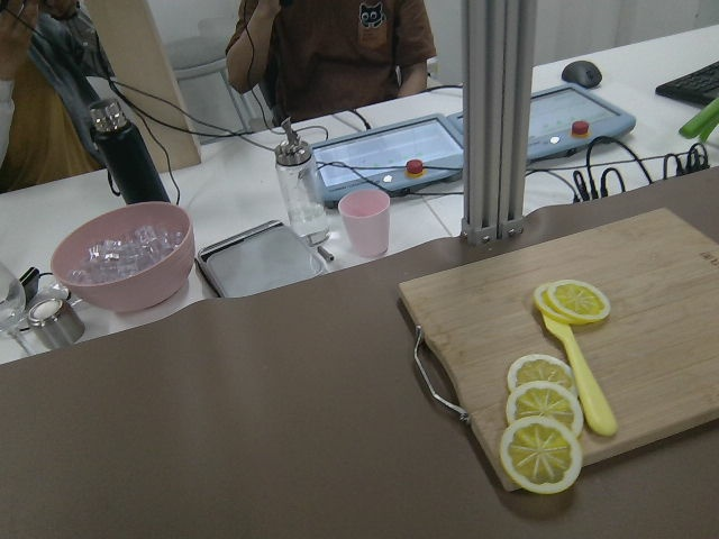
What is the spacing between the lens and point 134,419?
48.6cm

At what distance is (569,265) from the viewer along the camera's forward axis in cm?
54.6

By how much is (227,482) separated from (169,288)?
1.183ft

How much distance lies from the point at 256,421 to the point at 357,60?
1176 mm

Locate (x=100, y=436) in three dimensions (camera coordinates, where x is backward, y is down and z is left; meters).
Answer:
(-0.477, 0.150, 0.237)

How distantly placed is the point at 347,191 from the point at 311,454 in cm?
53.7

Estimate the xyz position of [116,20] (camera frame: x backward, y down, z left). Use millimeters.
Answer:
(-920, -446, 431)

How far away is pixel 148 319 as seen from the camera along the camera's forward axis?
733 mm

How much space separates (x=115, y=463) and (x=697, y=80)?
1236 mm

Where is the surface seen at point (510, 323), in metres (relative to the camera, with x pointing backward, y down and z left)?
(-0.495, 0.049, -0.142)

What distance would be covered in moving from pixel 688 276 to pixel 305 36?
114.8 cm

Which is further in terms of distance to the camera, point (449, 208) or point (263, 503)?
point (449, 208)

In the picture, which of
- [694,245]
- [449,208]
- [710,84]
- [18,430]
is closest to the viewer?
[18,430]

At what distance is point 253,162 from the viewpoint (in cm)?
108.6

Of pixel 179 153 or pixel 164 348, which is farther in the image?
pixel 179 153

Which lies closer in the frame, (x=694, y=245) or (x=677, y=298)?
(x=677, y=298)

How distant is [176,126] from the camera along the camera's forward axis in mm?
1057

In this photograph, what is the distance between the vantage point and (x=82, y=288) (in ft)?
2.17

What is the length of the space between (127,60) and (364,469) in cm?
88.6

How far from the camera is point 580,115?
1.00 meters

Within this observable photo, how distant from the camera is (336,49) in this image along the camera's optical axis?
1.38 metres

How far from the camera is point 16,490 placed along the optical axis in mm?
445

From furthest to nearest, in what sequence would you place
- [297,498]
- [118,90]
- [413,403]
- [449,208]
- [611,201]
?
[118,90] → [449,208] → [611,201] → [413,403] → [297,498]
